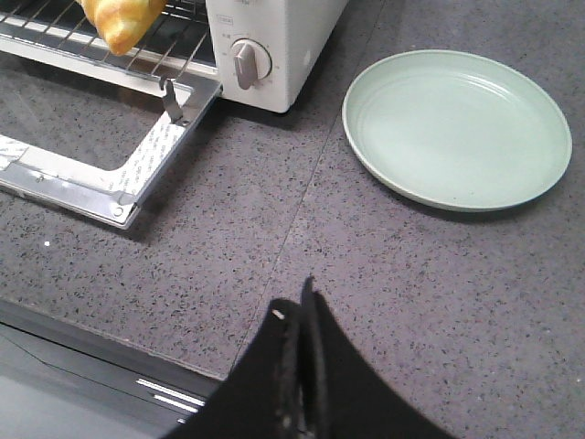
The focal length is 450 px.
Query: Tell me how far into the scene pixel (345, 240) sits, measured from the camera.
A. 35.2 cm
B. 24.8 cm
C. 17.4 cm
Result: A.
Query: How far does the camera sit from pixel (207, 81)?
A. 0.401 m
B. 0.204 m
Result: A.
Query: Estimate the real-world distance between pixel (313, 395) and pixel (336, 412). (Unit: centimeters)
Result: 1.5 cm.
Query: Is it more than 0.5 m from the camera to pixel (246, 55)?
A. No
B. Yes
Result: A.
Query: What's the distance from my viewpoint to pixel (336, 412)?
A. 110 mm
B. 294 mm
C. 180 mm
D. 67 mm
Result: D.
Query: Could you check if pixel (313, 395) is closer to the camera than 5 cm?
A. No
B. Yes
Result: A.
